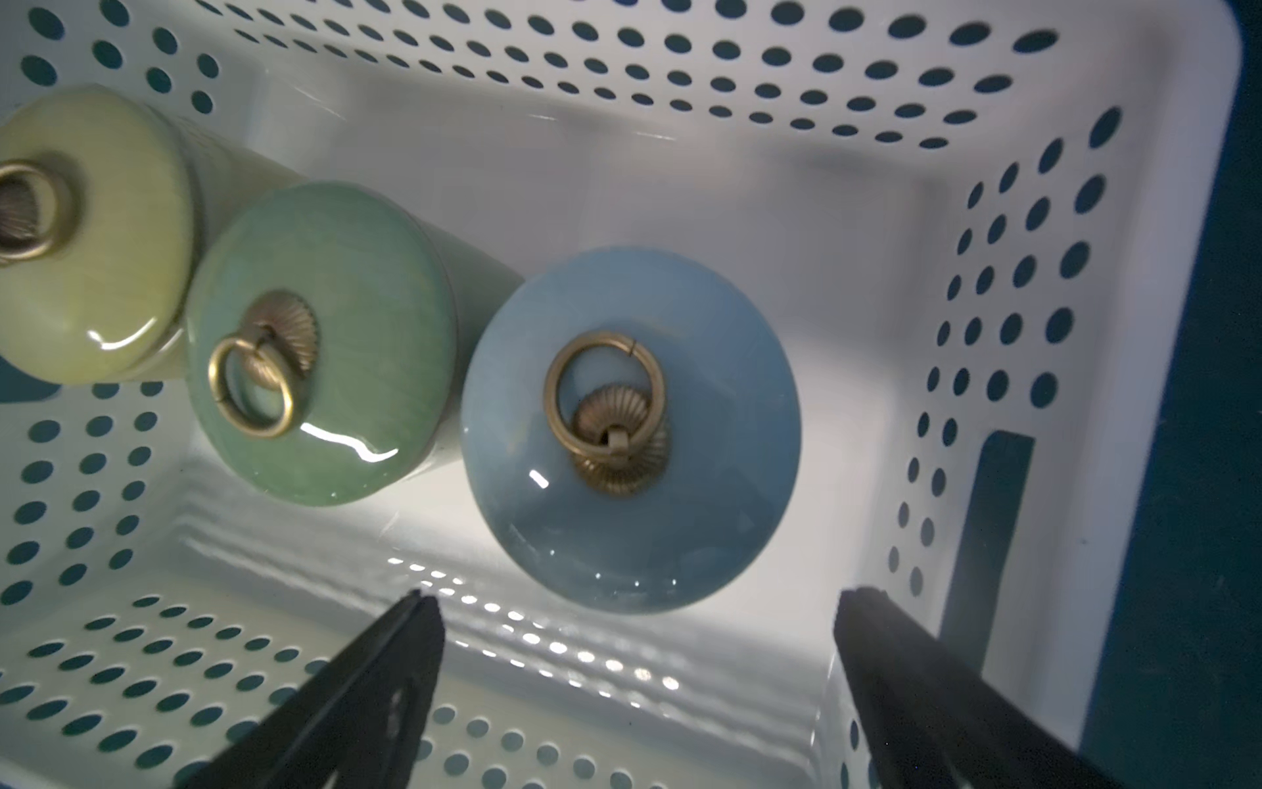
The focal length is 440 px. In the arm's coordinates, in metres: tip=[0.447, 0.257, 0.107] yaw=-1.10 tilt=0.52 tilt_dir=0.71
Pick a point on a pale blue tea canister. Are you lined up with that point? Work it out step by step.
Pale blue tea canister: pixel (633, 420)
Where the gripper would land: (632, 629)
Gap right in the image ~ 0.001 m
Gap up in the image ~ 0.042 m
Image right, in the arm's axes = (cos(yaw), sin(yaw)) = (cos(-1.10), sin(-1.10)) = (0.454, -0.891)
Image up, in the arm's axes = (-sin(yaw), cos(yaw)) = (0.891, 0.454)
Move = gap right * image right + gap up * image up = 0.001 * (0.454, -0.891) + 0.042 * (0.891, 0.454) = (0.038, 0.018) m
Goal = tip + move = (0.447, 0.257) + (0.038, 0.018) = (0.485, 0.275) m
Distance to move = sqrt(0.038**2 + 0.018**2) = 0.042 m
Lined up (within 0.02 m)? 0.042 >= 0.02, so no
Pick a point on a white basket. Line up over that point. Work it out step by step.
White basket: pixel (703, 694)
Where the gripper would land: (632, 629)
Gap right in the image ~ 0.017 m
Gap up in the image ~ -0.070 m
Image right, in the arm's axes = (cos(yaw), sin(yaw)) = (cos(-1.10), sin(-1.10)) = (0.454, -0.891)
Image up, in the arm's axes = (-sin(yaw), cos(yaw)) = (0.891, 0.454)
Move = gap right * image right + gap up * image up = 0.017 * (0.454, -0.891) + (-0.070) * (0.891, 0.454) = (-0.055, -0.047) m
Goal = tip + move = (0.447, 0.257) + (-0.055, -0.047) = (0.392, 0.210) m
Distance to move = sqrt((-0.055)**2 + (-0.047)**2) = 0.072 m
Lined up before moving (within 0.02 m)? 0.072 >= 0.02, so no
